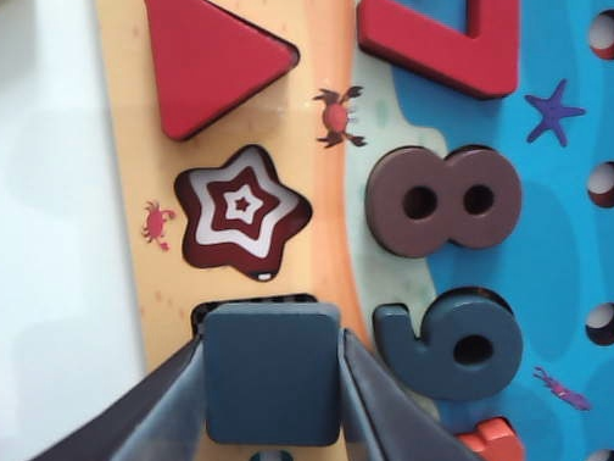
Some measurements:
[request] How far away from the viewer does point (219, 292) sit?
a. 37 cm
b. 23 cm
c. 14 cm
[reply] c
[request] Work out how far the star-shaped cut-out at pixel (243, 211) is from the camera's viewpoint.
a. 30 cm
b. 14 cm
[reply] b
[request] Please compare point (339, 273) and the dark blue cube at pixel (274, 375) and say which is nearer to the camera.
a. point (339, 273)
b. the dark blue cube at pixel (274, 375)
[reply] b
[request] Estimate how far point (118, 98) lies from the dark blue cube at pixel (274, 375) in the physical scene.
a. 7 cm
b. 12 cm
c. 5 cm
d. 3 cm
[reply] a
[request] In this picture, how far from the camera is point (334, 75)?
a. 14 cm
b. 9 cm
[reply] a
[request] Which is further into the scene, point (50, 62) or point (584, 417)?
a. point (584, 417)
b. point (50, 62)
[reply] a
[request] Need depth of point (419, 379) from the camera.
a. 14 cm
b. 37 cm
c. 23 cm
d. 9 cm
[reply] a
